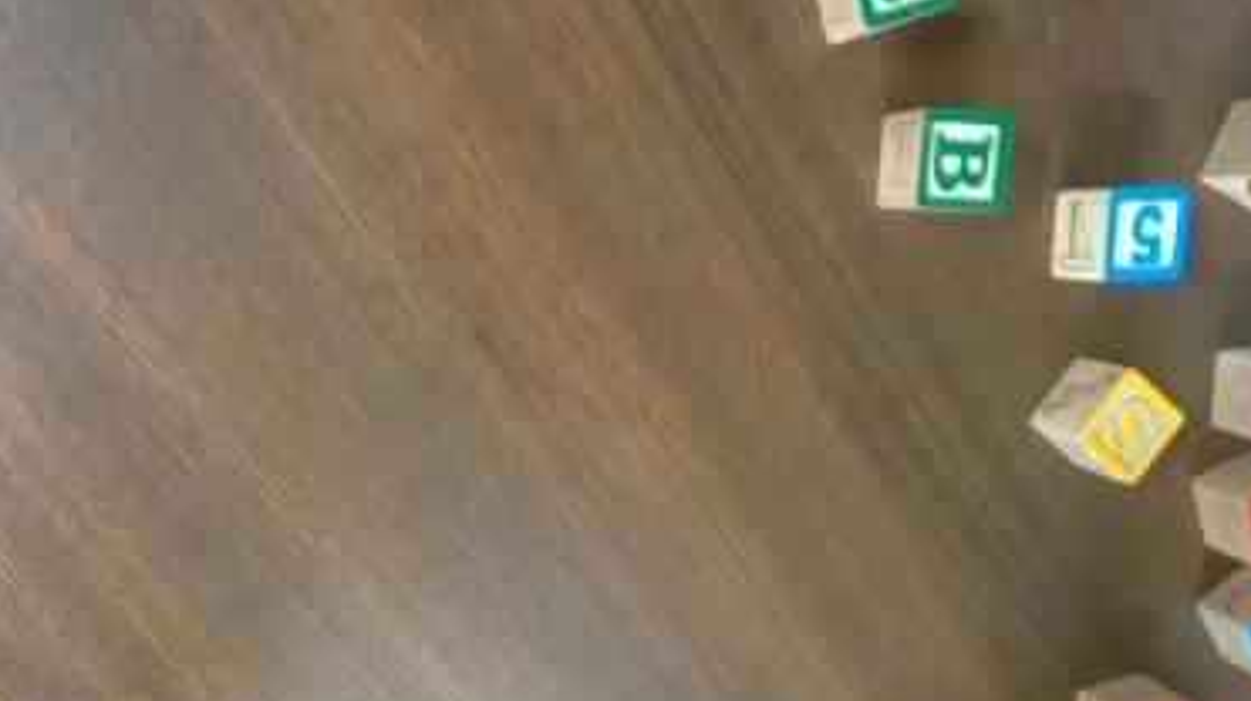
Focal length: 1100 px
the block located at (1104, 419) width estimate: 0.041 m
